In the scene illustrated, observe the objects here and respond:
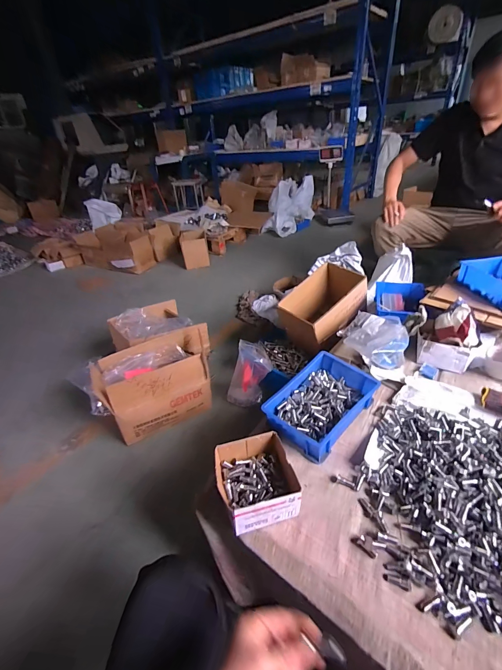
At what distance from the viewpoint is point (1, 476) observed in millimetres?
1082

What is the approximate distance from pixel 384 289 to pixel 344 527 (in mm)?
961

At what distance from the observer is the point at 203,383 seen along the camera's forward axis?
119.3cm

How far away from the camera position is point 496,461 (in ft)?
2.045

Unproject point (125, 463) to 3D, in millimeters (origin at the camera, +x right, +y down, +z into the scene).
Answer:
(-465, 477, 1153)

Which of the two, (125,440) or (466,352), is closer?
(466,352)

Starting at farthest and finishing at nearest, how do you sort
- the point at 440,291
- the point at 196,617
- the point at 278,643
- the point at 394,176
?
the point at 394,176
the point at 440,291
the point at 196,617
the point at 278,643

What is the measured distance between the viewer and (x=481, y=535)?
0.526m

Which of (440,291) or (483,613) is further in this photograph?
(440,291)

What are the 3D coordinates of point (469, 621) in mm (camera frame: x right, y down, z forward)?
(321, 421, 456)

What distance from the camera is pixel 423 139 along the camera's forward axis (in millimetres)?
1686

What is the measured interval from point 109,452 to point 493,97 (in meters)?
2.099

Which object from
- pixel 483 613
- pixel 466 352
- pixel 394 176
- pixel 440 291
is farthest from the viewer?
pixel 394 176

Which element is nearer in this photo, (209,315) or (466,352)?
(466,352)

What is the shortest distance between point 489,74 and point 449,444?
151.1cm

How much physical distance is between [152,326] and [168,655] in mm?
1093

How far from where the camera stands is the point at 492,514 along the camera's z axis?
54.8 centimetres

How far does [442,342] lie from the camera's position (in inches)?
37.80

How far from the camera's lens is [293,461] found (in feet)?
2.302

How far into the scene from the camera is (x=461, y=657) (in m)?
0.429

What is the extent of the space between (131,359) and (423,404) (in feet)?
3.251

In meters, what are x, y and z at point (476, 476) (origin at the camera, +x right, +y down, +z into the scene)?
(0.440, 0.275, 0.606)

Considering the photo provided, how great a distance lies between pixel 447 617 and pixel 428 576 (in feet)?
0.164
